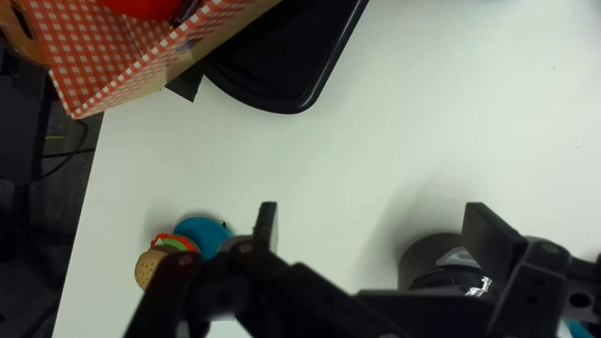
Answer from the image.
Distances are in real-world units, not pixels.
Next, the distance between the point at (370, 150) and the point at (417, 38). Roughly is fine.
approximately 121 millimetres

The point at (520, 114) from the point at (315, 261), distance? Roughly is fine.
approximately 281 millimetres

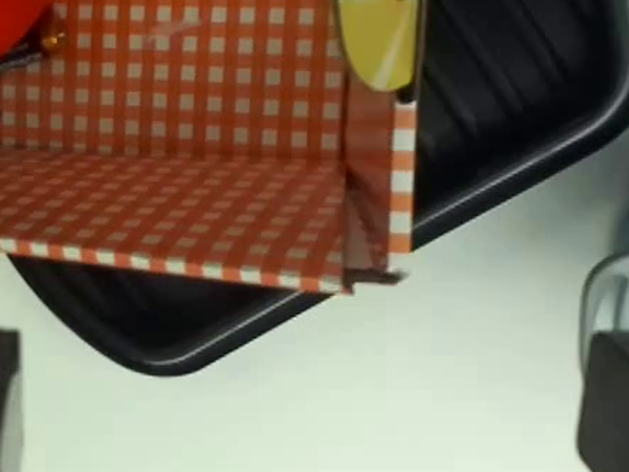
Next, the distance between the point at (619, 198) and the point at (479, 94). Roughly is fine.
approximately 67 millimetres

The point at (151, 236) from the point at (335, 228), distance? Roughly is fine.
approximately 53 millimetres

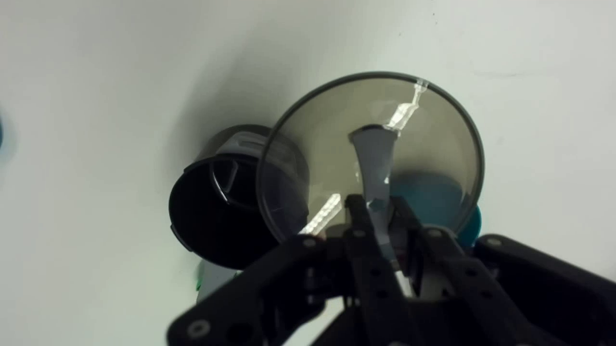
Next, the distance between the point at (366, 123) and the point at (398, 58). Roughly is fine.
approximately 160 millimetres

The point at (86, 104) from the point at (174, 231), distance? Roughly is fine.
approximately 159 millimetres

